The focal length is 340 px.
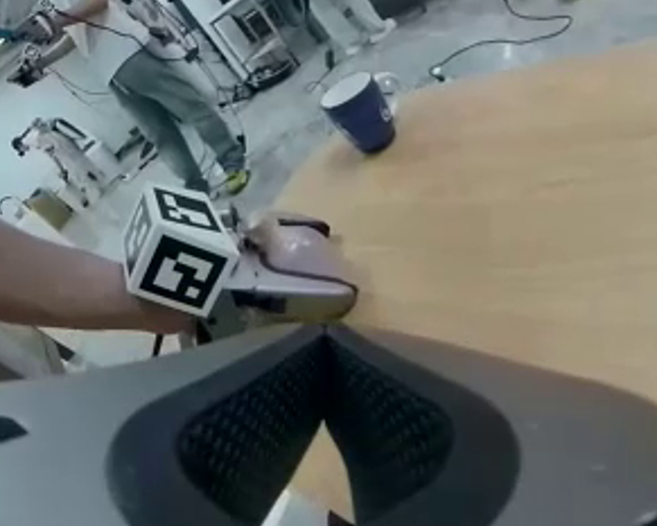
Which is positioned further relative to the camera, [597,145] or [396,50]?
[396,50]

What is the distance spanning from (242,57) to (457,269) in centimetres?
378.3

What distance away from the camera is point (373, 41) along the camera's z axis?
2025 mm

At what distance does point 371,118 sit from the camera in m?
0.39

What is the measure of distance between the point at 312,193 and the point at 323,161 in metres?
0.07

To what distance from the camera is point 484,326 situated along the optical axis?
24.6cm

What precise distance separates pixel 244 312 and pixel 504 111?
0.35 metres

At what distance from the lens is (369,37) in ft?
6.66

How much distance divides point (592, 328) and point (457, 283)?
0.347ft

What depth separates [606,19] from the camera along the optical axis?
895mm

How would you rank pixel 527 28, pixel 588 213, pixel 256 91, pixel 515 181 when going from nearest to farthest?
pixel 588 213, pixel 515 181, pixel 527 28, pixel 256 91

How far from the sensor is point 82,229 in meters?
3.59

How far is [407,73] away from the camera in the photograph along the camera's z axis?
151.8cm

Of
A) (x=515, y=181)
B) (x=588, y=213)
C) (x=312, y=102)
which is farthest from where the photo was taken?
(x=312, y=102)

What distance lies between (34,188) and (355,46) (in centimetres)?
535.5

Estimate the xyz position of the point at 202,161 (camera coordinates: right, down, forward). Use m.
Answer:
(-0.989, -0.745, 2.459)

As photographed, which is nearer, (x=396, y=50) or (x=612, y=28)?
(x=612, y=28)

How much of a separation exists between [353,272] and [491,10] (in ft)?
6.31

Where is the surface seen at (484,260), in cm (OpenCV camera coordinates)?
(12.6, 0.3, 27.2)

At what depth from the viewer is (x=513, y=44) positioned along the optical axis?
45.34 inches

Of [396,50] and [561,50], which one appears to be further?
[396,50]

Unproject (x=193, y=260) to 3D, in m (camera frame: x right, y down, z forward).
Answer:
(-0.100, 0.002, 0.249)

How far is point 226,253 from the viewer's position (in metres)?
0.25
